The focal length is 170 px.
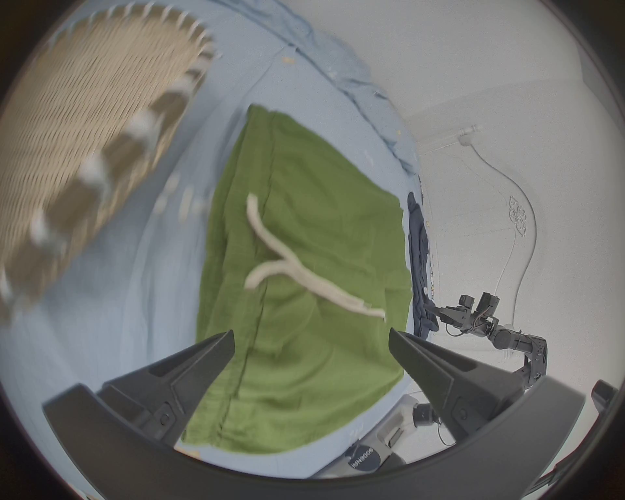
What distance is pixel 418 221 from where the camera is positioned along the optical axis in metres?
0.624

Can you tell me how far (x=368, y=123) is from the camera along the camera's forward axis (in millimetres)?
476

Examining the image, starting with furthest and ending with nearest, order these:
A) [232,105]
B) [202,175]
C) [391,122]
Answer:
1. [391,122]
2. [232,105]
3. [202,175]

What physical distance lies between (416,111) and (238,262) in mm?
1963

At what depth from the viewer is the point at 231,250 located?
11.4 centimetres

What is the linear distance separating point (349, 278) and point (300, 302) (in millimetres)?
87

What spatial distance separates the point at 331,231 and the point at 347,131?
0.995ft

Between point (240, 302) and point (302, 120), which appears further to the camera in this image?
point (302, 120)

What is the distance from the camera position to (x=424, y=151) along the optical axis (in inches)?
39.28

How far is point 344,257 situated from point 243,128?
0.601 ft

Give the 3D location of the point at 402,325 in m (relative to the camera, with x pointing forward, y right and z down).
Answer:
(0.391, 0.238, 0.197)

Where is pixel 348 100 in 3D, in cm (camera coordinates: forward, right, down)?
(39.7, 10.9, -44.9)

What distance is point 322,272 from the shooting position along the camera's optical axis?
0.575 ft

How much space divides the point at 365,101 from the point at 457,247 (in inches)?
33.56

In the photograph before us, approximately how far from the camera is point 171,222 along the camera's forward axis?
10.5 cm

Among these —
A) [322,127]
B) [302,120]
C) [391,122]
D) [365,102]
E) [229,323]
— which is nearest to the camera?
[229,323]

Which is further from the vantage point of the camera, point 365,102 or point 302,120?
point 365,102

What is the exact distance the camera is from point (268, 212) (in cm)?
13.5

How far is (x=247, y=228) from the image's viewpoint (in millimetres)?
125

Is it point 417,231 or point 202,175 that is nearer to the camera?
point 202,175

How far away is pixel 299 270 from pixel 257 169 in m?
0.097

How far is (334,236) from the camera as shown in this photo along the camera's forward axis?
0.635ft

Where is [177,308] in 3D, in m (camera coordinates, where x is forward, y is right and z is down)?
(0.101, -0.101, 0.043)
